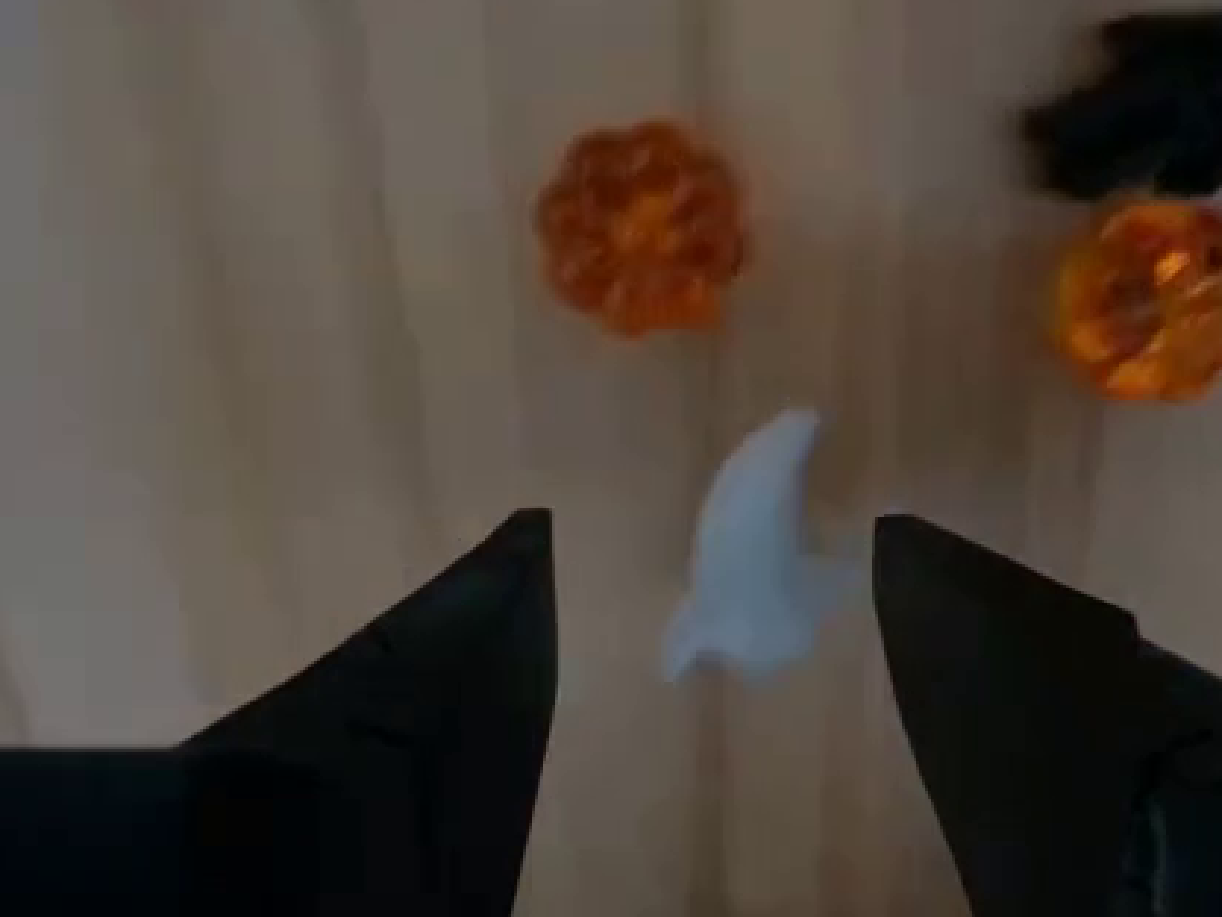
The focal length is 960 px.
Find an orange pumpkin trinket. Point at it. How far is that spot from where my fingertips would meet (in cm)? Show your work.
Where the fingertips would meet: pixel (744, 563), depth ≈ 11.0 cm
Orange pumpkin trinket: pixel (638, 201), depth ≈ 10.1 cm
Ahead = object depth − fingertip depth = 10.1 − 11.0 = -0.9 cm
Right of the fingertips ≈ -1.2 cm
Down from the fingertips ≈ -4.0 cm
Straight-line distance = √(ahead² + right² + down²) = √((-0.9)² + (-1.2)² + (-4.0)²) = 4.3 cm
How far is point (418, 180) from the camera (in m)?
0.105
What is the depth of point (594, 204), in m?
0.101
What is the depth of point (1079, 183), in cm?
10.6
